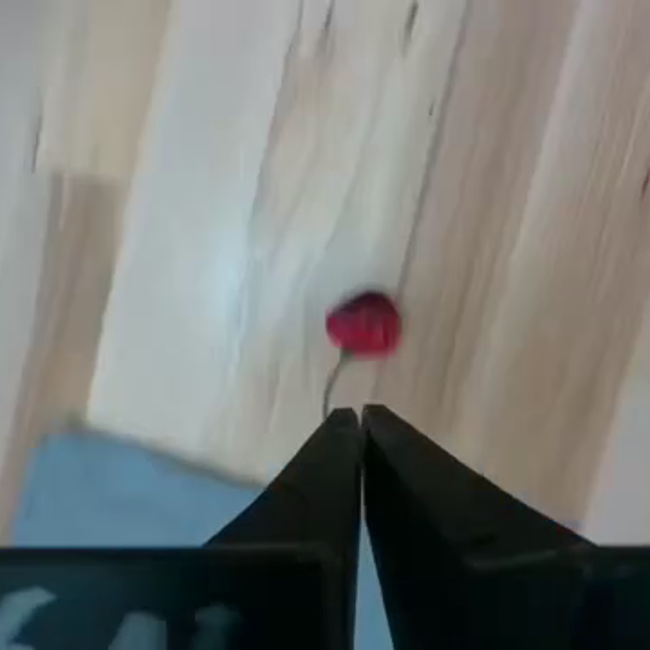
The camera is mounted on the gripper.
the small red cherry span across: 2.5 cm.
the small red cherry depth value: 19.3 cm.
